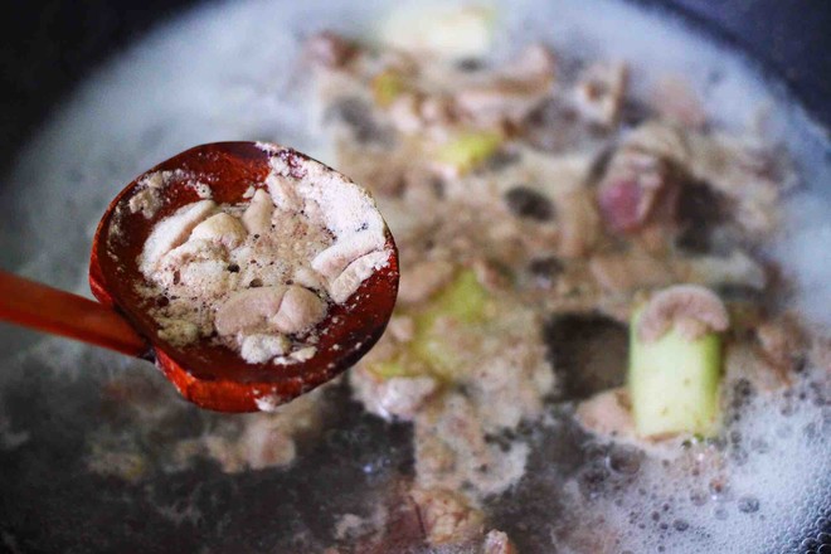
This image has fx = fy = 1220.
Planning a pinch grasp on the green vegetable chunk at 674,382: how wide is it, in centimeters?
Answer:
about 2.7cm
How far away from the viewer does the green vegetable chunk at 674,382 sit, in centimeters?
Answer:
about 35.9cm
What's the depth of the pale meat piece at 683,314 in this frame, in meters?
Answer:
about 0.364m
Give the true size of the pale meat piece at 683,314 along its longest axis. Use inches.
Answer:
about 1.0in
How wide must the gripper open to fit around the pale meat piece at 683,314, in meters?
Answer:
about 0.016m
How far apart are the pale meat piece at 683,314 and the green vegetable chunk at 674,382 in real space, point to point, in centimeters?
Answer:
about 2.1cm
